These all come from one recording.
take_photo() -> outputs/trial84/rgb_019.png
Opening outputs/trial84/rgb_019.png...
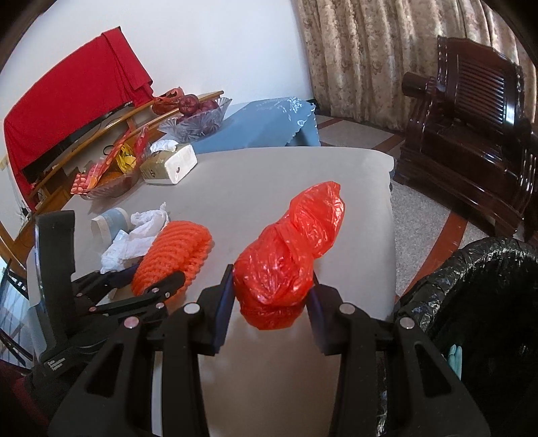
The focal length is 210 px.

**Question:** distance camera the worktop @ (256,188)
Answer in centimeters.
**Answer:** roughly 31.0 centimeters

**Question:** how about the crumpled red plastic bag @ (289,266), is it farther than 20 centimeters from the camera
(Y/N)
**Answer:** N

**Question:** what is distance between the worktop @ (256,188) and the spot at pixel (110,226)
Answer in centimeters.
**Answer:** roughly 24.1 centimeters

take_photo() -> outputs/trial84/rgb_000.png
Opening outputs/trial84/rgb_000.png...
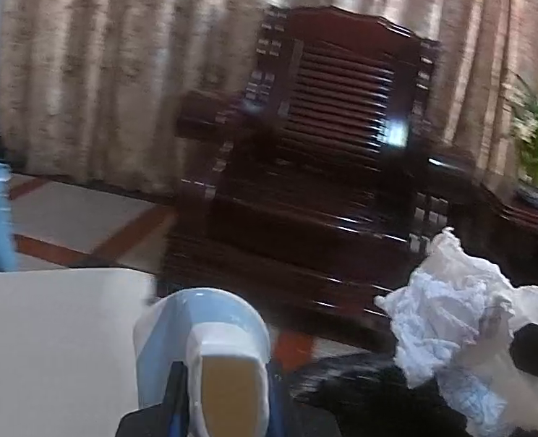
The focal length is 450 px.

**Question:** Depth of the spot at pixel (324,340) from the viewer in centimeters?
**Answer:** roughly 126.3 centimeters

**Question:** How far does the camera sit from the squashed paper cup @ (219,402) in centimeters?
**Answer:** roughly 9.9 centimeters

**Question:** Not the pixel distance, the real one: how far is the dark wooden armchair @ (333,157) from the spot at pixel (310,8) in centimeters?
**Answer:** roughly 61.3 centimeters

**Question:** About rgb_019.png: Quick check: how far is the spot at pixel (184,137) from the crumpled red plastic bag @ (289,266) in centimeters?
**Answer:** roughly 60.4 centimeters

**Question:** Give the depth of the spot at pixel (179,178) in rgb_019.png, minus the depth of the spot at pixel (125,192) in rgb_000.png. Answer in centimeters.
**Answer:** -170.7 centimeters

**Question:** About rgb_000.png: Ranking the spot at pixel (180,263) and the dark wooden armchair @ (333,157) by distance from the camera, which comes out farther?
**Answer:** the dark wooden armchair @ (333,157)

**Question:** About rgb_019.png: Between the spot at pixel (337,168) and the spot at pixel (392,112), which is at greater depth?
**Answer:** the spot at pixel (392,112)

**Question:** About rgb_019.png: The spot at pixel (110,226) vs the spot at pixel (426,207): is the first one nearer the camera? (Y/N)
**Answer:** Y

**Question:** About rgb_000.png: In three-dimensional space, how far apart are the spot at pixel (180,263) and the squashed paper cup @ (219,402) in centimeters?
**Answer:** roughly 122.2 centimeters

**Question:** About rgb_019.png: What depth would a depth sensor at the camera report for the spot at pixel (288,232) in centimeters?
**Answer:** roughly 11.0 centimeters

